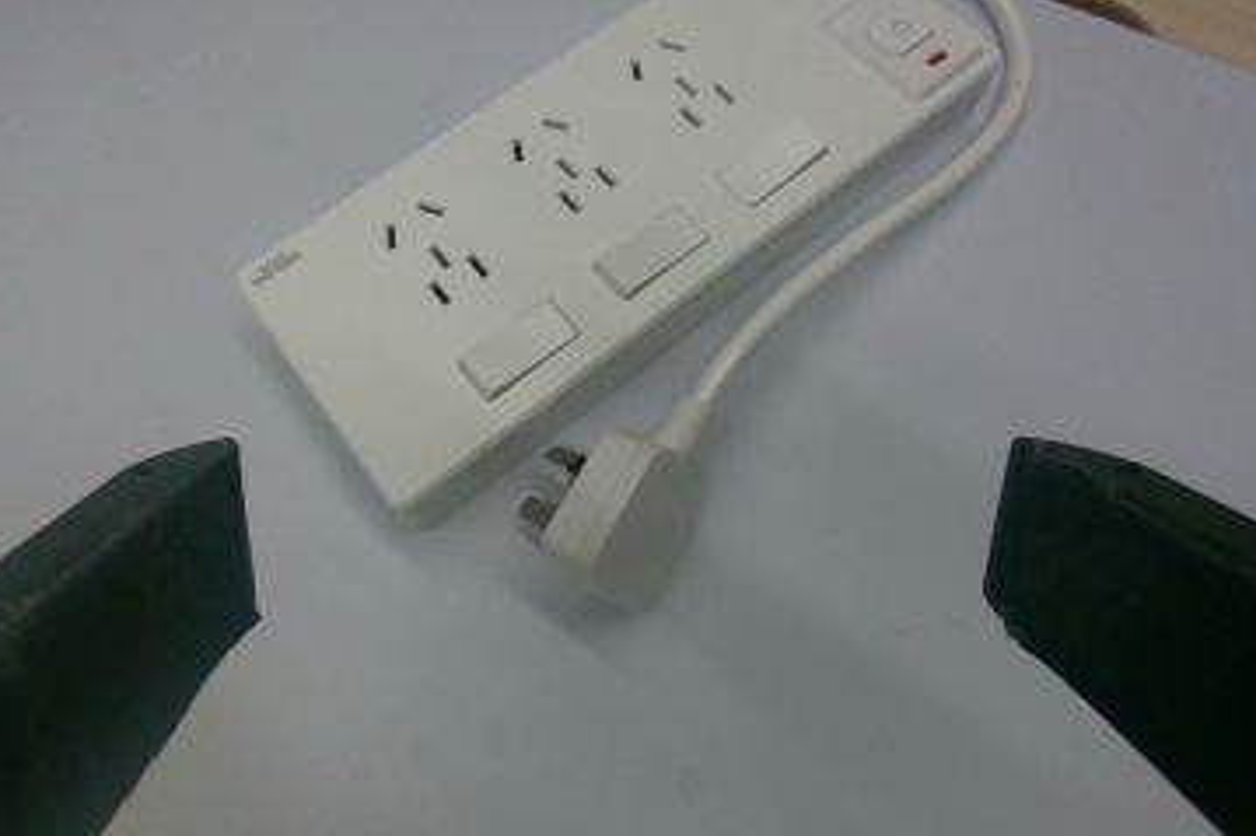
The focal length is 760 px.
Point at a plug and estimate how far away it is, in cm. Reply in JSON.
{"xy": [614, 529], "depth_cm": 16.7}
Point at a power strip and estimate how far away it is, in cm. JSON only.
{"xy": [477, 295], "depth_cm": 20.2}
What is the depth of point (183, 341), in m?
0.233
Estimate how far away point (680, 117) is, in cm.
21.6
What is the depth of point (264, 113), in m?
0.261
